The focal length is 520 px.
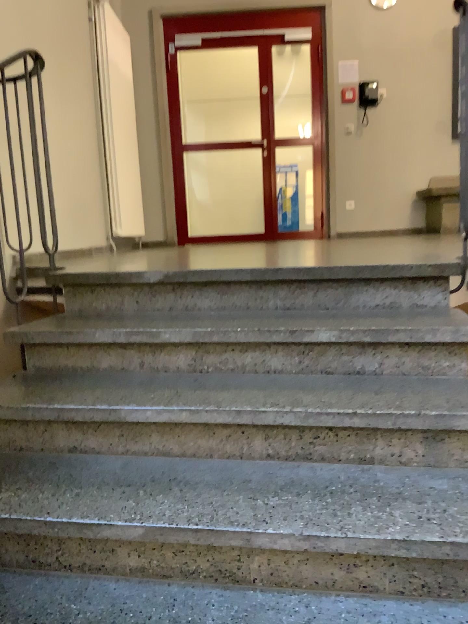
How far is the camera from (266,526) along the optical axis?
1176 millimetres

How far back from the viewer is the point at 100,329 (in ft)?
6.10

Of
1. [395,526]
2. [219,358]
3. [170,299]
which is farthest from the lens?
[170,299]

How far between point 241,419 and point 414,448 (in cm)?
47

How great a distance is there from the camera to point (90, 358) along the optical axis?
1918 mm

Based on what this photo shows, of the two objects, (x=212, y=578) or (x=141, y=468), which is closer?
(x=212, y=578)

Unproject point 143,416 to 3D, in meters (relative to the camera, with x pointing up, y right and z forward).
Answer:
(-0.32, -0.26, 1.52)

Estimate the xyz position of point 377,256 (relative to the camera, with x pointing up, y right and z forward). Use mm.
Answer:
(212, 624, 2252)

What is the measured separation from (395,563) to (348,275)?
1078 millimetres

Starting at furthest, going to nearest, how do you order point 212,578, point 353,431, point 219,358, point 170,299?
point 170,299
point 219,358
point 353,431
point 212,578

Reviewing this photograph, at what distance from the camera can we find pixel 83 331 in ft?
6.13

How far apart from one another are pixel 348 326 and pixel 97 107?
11.6 feet

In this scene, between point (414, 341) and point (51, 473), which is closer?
point (51, 473)

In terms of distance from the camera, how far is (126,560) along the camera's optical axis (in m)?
1.28

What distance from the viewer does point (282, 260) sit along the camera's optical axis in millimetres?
2596

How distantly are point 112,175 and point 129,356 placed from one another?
3.04 metres

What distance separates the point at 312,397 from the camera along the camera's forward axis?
60.0 inches

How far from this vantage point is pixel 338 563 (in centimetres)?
118

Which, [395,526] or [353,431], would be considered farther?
[353,431]

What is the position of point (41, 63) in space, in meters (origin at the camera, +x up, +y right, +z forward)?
(1.04, -0.82, 2.24)

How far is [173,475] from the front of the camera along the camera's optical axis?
141 cm

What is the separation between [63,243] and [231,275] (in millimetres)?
1914

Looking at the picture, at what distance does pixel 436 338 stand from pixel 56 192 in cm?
270
